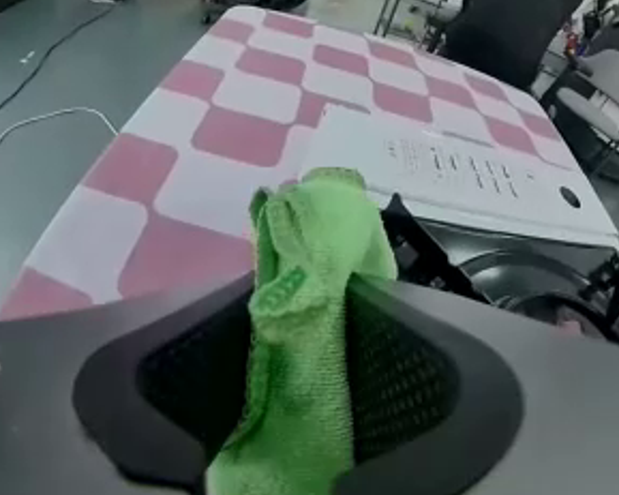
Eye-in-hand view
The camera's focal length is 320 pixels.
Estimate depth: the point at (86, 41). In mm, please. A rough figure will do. 1341 mm.
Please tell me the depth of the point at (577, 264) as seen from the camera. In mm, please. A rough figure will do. 192 mm.
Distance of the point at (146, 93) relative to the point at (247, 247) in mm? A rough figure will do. 1421 mm.
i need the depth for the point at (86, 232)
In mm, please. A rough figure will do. 208 mm.
